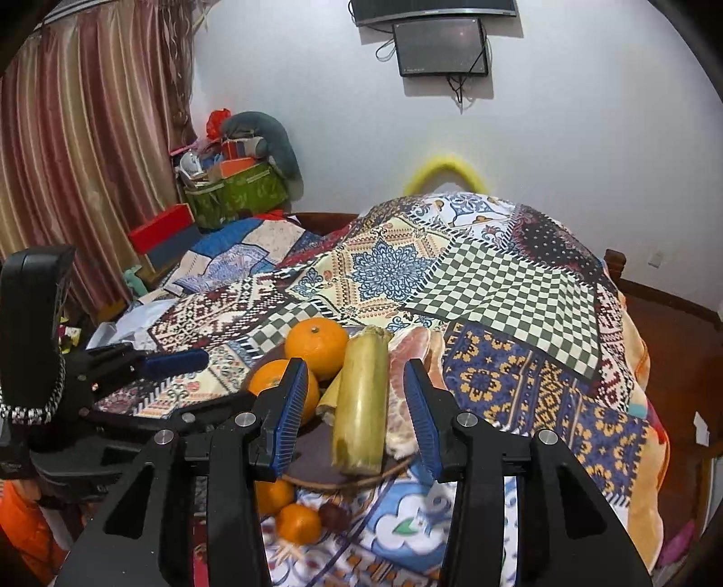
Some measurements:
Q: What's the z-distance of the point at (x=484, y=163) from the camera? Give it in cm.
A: I'd estimate 108.7 cm.
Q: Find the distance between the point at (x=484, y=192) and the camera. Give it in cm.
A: It's about 117.7 cm away.
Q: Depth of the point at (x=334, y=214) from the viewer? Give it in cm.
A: Estimated at 93.0 cm.
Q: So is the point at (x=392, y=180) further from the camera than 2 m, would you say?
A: no
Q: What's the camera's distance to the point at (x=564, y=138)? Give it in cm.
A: That's 80.2 cm.
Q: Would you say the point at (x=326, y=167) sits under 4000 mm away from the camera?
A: yes
